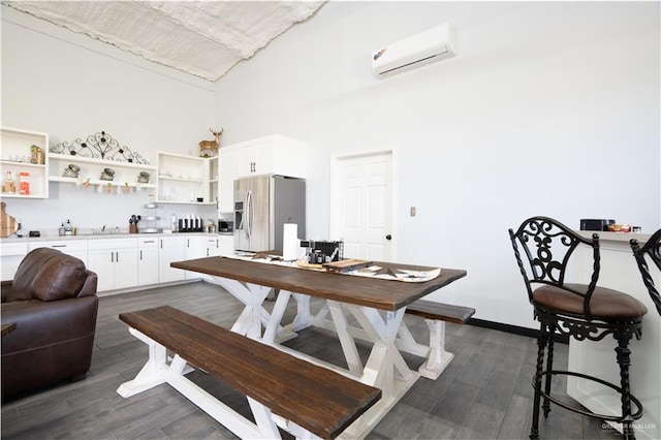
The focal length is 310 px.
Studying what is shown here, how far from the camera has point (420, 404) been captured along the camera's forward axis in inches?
74.1

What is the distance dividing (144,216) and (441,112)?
16.6ft

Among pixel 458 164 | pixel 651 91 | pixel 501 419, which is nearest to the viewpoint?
pixel 501 419

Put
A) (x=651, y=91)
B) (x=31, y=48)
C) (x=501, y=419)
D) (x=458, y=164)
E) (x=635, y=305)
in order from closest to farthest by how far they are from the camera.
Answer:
(x=635, y=305) → (x=501, y=419) → (x=651, y=91) → (x=458, y=164) → (x=31, y=48)

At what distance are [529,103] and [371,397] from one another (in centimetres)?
307

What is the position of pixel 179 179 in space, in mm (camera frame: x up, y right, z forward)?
(744, -2761, 5672)

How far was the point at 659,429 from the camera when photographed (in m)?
1.40

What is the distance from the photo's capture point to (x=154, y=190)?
548 centimetres

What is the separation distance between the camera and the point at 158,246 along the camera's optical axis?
4.96 metres

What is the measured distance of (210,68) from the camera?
6.04 m

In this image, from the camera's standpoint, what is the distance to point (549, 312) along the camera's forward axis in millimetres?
1471

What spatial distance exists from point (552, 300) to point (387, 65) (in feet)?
10.3

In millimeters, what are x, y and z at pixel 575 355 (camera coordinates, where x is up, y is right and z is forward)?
(-815, 1473, 1866)

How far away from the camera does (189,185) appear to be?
6000mm

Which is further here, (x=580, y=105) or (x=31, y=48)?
(x=31, y=48)

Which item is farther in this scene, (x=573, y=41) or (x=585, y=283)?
(x=573, y=41)

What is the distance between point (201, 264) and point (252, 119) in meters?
3.97

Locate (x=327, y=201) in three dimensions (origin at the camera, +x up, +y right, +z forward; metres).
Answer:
(0.26, -0.04, 4.53)

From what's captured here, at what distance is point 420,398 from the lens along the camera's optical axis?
1.95 meters

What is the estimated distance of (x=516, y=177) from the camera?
3.02 meters

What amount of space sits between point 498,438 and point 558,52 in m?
3.15

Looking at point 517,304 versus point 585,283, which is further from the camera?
point 517,304

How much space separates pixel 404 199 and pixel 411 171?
34cm
